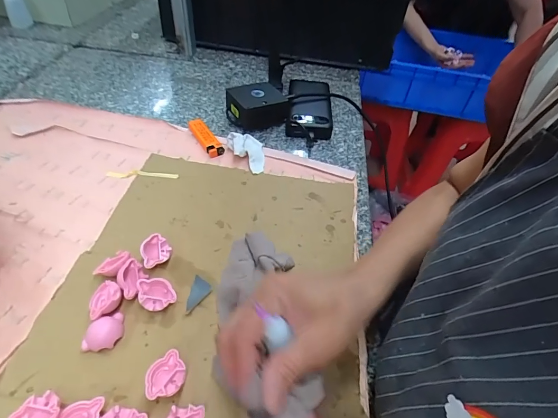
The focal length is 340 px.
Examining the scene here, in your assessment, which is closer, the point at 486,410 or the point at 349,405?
the point at 486,410

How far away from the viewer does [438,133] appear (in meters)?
1.397

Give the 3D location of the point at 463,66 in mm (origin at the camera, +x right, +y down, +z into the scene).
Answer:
(694, -537, 1290)

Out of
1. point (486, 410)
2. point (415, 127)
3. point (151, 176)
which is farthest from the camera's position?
point (415, 127)

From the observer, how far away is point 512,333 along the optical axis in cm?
18.1

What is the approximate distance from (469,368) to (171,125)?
498 millimetres

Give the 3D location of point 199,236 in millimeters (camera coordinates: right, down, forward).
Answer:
(-88, 31, 381)

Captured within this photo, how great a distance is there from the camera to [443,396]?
0.195 m

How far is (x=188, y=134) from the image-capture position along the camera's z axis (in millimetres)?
532

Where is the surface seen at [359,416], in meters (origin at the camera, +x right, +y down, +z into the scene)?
(0.063, 0.162, 0.268)

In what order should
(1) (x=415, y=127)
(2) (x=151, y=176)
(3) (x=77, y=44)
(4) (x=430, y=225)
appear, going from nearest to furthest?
(4) (x=430, y=225) → (2) (x=151, y=176) → (3) (x=77, y=44) → (1) (x=415, y=127)

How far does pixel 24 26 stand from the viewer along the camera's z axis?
0.834 metres

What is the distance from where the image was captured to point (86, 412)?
247 mm

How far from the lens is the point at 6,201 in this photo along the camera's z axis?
405 mm

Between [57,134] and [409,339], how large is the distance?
0.527 m

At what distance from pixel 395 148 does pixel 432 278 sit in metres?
1.288

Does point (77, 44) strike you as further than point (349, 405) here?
Yes

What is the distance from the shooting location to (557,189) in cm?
19.0

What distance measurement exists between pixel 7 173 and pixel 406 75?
3.627 feet

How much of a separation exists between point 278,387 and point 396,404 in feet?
0.260

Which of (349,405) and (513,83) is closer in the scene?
(513,83)

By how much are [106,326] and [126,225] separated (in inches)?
4.85

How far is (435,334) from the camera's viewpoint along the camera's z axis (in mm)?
229
